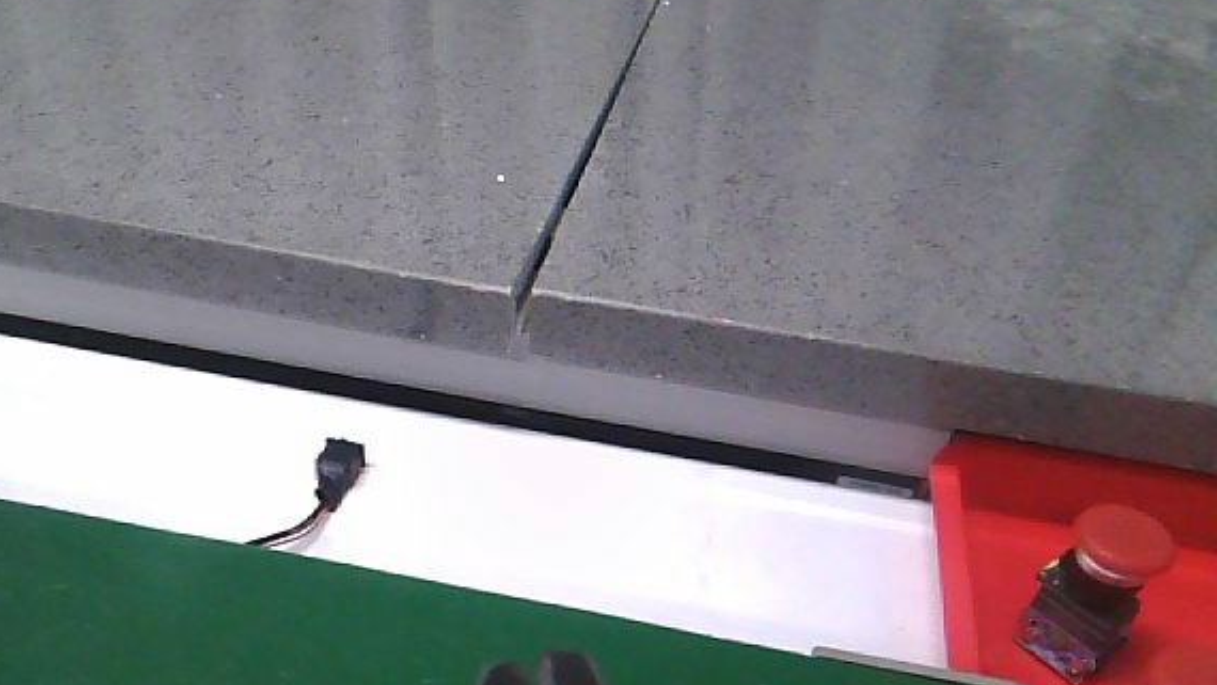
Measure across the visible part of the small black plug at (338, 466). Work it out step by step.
Physical size ≈ 3.6 cm
Endpoints: (320, 502), (351, 441)
Apparent size = √((351 − 320)² + (502 − 441)²) = 68 px
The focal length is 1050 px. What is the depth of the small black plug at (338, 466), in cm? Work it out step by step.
Distance from the camera = focal length × physical size / apparent size = 1050 × 3.6 / 68 = 55.6 cm
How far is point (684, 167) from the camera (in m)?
0.611
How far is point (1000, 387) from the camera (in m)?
0.484
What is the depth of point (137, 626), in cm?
38.0
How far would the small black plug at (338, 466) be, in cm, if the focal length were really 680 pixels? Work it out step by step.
Distance from the camera = focal length × physical size / apparent size = 680 × 3.6 / 68 = 36.0 cm
